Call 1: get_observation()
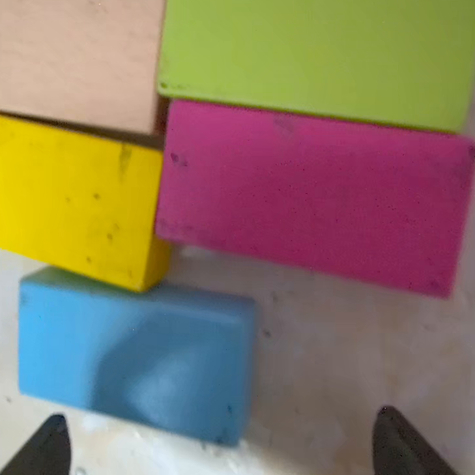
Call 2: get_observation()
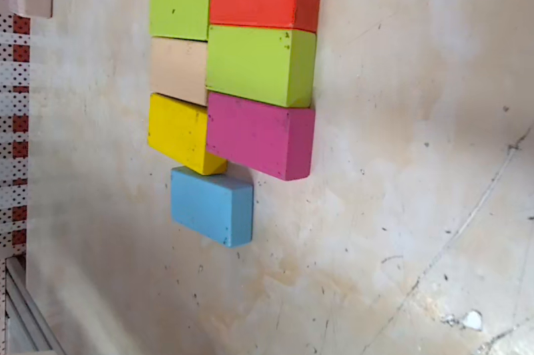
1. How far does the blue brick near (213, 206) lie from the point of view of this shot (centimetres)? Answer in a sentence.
The blue brick near (213, 206) sits about 22.8 cm away.
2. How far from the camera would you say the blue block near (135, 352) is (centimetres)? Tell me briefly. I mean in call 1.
Somewhere near 10.2 cm.
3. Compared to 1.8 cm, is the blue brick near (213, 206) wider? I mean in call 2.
yep
